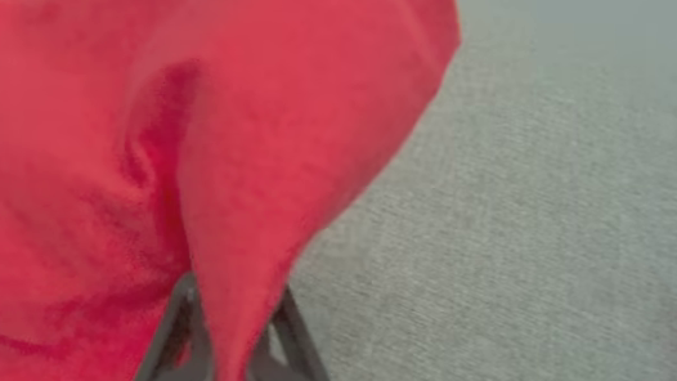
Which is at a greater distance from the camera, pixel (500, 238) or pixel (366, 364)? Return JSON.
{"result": "pixel (500, 238)"}
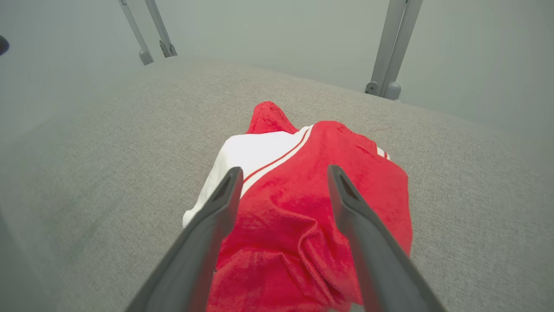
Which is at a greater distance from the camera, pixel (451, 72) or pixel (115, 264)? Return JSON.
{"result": "pixel (451, 72)"}
